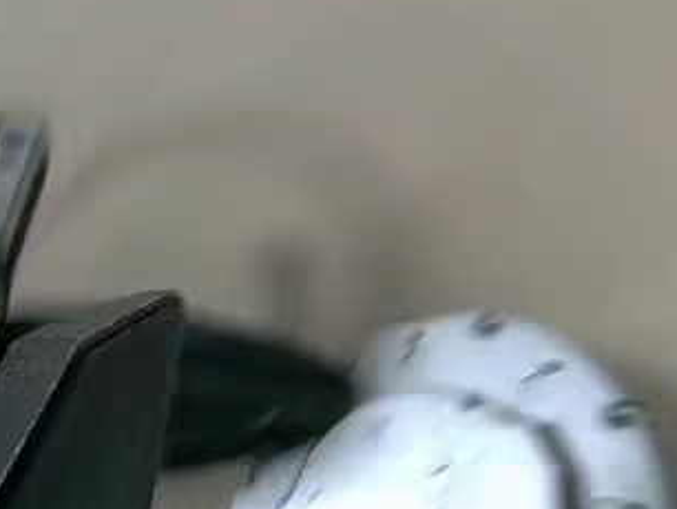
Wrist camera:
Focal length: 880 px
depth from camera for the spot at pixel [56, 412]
2.8 inches.

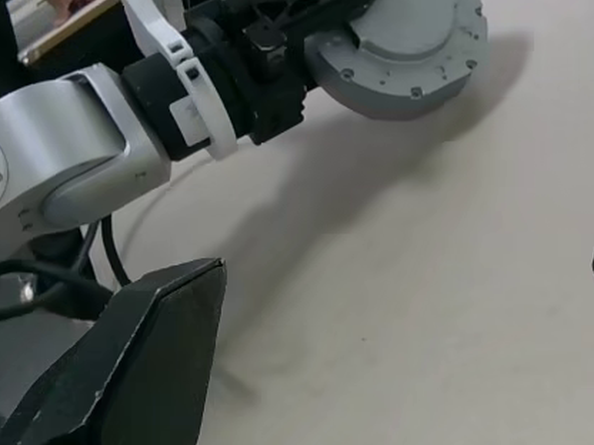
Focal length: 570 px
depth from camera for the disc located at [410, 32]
9.8 inches.

